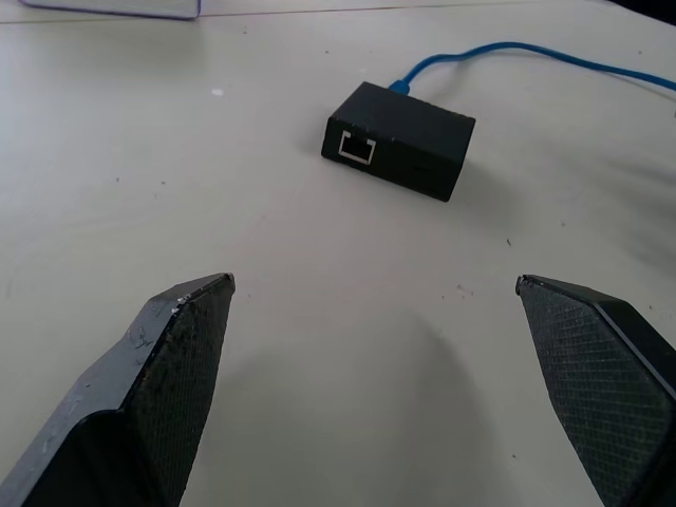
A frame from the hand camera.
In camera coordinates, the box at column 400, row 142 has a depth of 172 mm.
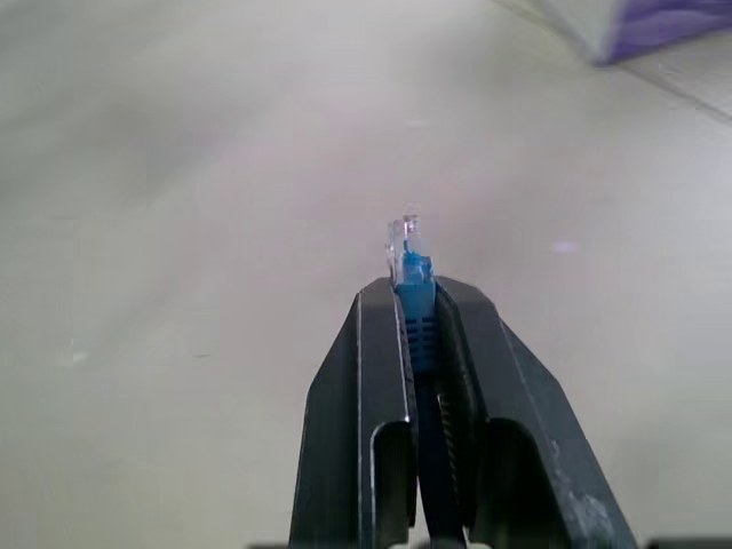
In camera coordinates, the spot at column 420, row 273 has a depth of 87 mm.
